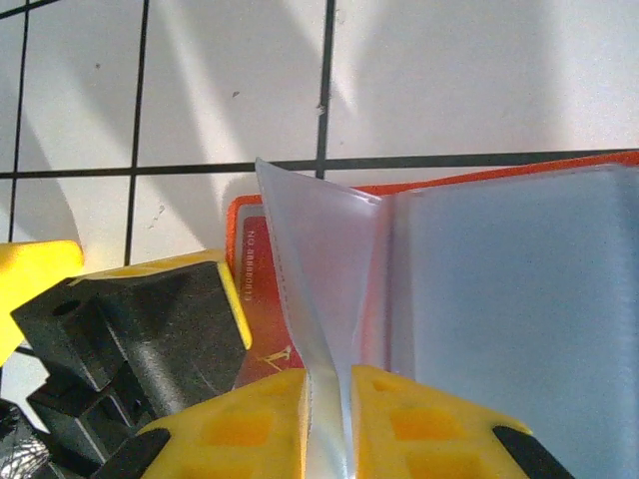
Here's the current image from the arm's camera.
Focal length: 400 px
In camera coordinates, the point at (114, 74) has a depth of 19.8 cm.
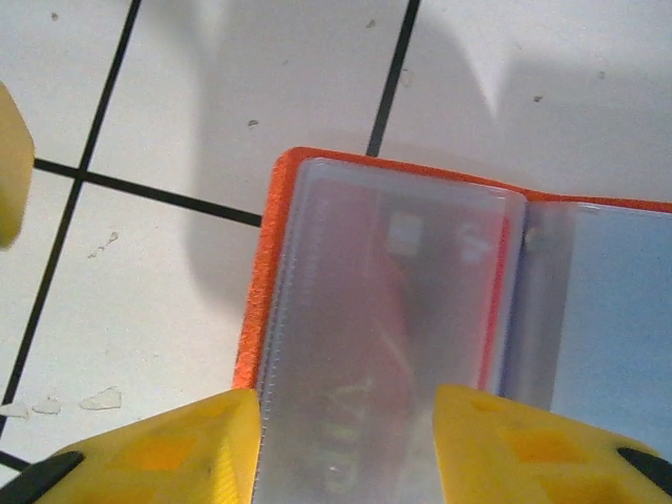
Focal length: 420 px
In camera coordinates, the point at (534, 55) has a depth of 12.5 cm.
